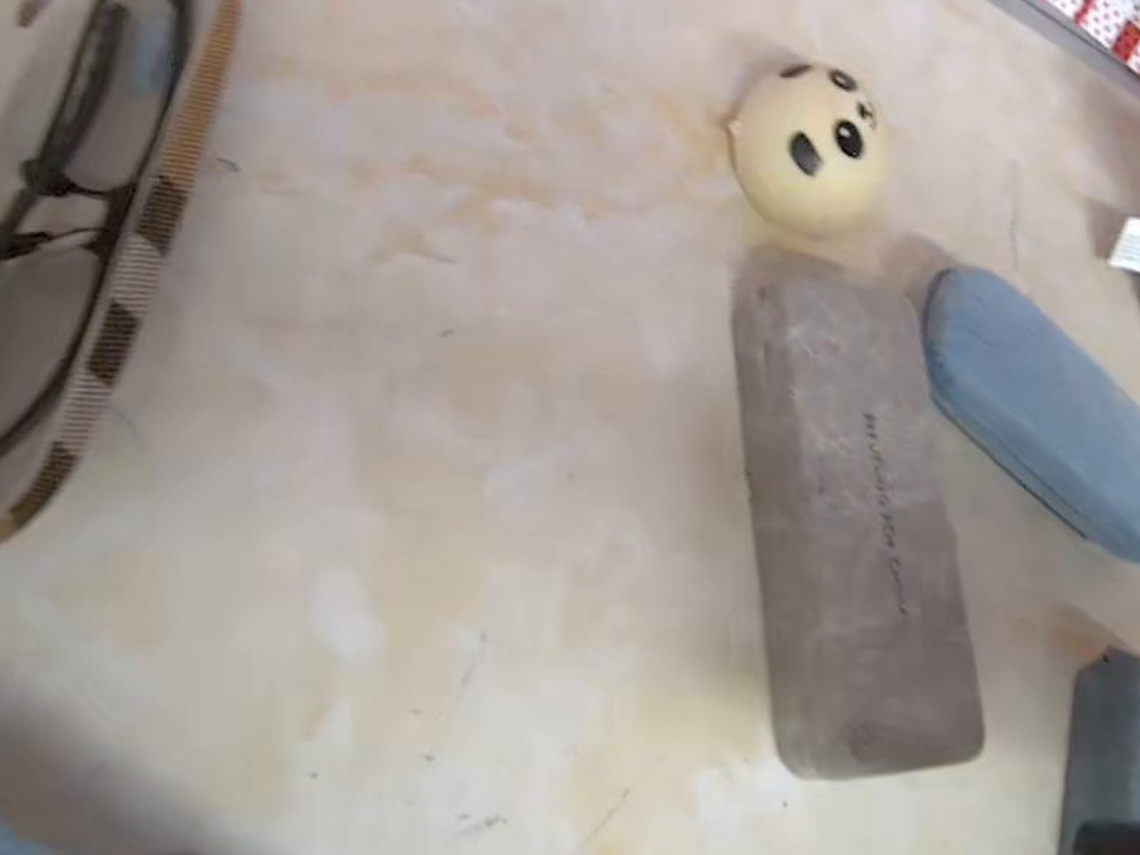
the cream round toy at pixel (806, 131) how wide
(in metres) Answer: 0.058
